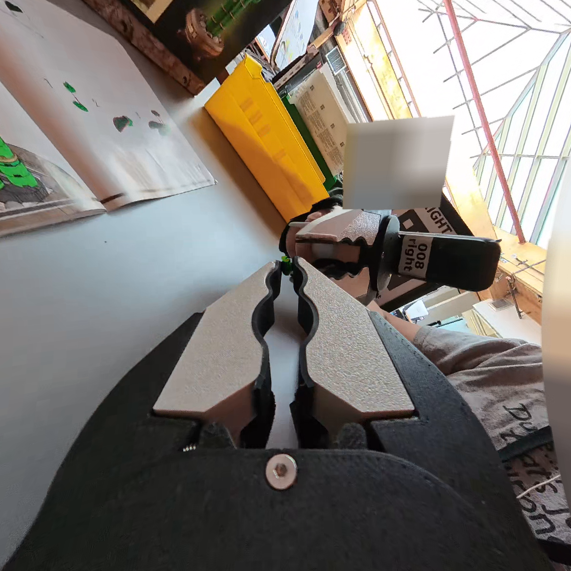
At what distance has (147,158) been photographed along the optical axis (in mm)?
242

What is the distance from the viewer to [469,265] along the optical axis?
0.727 feet

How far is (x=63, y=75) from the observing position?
194mm

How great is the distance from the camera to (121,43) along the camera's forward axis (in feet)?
0.995

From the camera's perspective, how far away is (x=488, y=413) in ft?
1.071

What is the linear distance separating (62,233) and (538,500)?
0.440 m

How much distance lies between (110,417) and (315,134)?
0.874 m

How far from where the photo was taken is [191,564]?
0.132ft

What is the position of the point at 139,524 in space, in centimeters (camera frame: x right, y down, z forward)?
(-2.4, 3.9, 4.4)

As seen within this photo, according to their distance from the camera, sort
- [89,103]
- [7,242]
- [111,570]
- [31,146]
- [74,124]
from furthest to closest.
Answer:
[89,103] → [74,124] → [31,146] → [7,242] → [111,570]

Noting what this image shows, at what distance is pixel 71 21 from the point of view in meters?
0.239

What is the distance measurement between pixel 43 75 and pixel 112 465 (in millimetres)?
240

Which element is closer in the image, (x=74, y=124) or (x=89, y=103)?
(x=74, y=124)

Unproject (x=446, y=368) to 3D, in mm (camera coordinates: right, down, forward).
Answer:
(244, 125, 400)

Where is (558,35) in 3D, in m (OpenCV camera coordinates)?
(4.871, -4.457, 4.670)

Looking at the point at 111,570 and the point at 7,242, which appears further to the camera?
the point at 7,242

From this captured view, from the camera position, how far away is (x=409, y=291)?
66.5 centimetres

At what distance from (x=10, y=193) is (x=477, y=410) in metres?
0.470

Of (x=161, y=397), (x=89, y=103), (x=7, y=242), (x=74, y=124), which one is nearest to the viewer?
(x=161, y=397)

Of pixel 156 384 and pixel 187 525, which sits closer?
pixel 187 525

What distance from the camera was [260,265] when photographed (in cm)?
34.8

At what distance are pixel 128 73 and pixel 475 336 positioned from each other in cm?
57.5

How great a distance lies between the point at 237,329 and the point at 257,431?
144 millimetres
